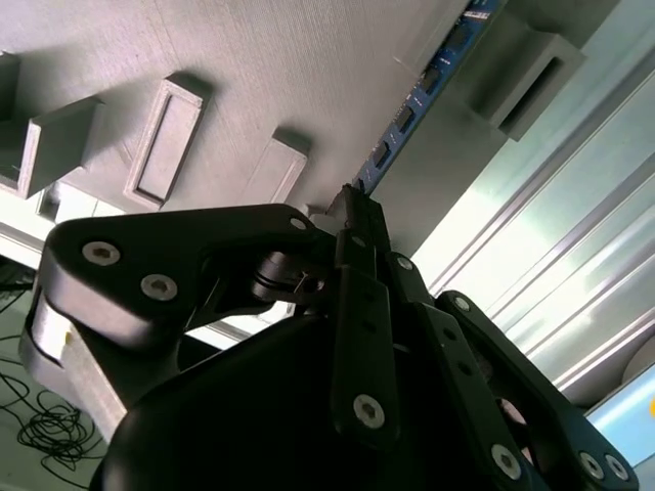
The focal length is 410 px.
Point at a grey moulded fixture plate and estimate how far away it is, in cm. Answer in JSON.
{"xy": [182, 96], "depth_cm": 15.7}
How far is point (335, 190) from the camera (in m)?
0.189
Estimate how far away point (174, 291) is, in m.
0.073
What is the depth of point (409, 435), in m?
0.071
